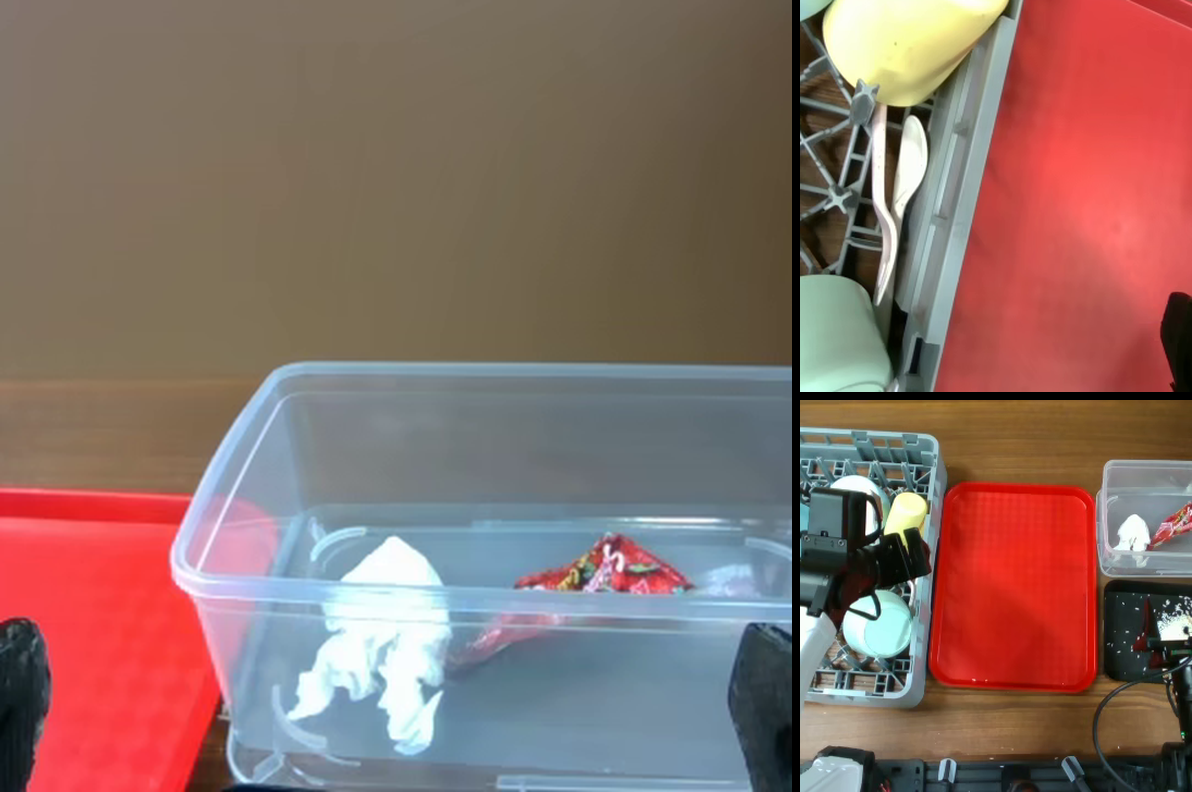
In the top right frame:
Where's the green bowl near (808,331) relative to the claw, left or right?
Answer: With respect to the fingers, the green bowl near (808,331) is located on the left.
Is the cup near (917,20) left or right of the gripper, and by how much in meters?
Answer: Laterally, the cup near (917,20) lies away from the gripper tips by 0.024 metres to the left.
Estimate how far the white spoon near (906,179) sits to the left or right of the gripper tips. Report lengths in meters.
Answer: With respect to the gripper tips, the lateral displacement of the white spoon near (906,179) is 0.041 metres to the left.
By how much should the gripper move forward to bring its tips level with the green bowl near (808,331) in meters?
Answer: In the pointing direction, the distance still to close between the jaws and the green bowl near (808,331) is 0.046 metres.
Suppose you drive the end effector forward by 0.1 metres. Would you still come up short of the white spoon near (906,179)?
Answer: yes
